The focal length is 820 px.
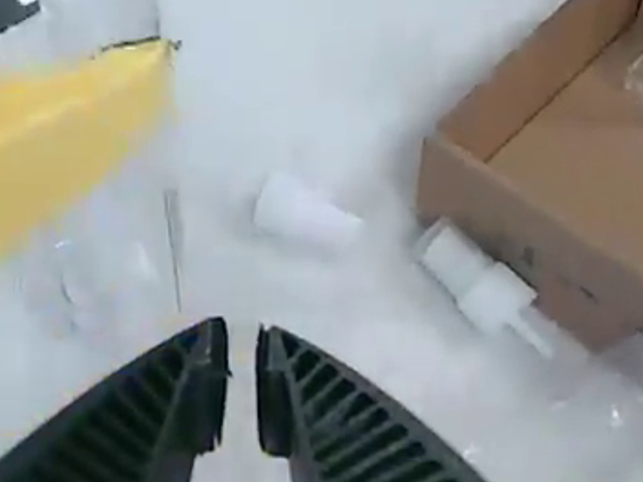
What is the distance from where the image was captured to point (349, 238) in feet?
1.063

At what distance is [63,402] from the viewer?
0.957 feet

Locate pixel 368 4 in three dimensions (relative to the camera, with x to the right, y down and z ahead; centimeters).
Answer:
(2.2, -11.4, 39.7)

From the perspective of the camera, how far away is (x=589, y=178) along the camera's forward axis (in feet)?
1.093

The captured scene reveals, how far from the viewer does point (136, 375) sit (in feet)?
0.379

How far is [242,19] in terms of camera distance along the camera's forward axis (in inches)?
15.54

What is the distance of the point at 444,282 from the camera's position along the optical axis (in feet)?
0.997

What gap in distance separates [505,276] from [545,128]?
83mm

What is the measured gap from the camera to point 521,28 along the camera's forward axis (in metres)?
0.385

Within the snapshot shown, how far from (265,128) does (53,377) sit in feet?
0.448

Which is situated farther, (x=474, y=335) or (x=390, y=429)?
(x=474, y=335)

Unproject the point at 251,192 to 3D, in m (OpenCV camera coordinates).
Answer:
(-0.029, -0.020, 0.339)

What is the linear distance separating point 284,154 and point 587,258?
0.453 feet

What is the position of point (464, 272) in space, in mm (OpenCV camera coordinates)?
(51, 11, 299)

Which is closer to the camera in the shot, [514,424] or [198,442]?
[198,442]

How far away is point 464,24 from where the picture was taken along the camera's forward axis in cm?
38.7

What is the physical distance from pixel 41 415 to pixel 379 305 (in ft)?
0.420

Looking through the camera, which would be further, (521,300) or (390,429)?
(521,300)

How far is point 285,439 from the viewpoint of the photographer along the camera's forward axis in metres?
0.120

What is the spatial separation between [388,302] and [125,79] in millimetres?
199

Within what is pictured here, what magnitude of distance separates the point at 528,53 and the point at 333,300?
11.7 centimetres
